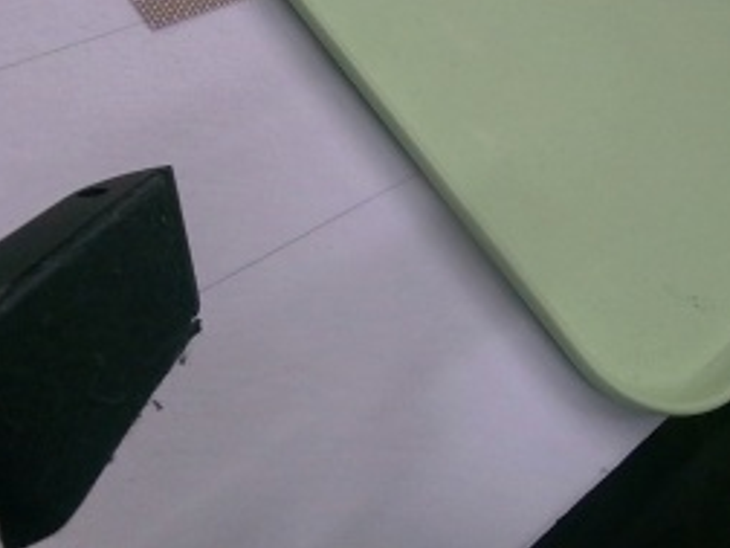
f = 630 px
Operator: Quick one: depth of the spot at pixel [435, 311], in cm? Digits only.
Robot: 18.5
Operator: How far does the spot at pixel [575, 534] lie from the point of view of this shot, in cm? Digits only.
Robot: 22.5
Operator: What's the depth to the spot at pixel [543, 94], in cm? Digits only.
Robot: 21.7
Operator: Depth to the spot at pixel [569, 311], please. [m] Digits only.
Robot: 0.186
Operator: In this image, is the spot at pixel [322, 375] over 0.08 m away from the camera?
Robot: yes
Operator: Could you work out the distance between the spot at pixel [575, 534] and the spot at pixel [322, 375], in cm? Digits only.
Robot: 12.2
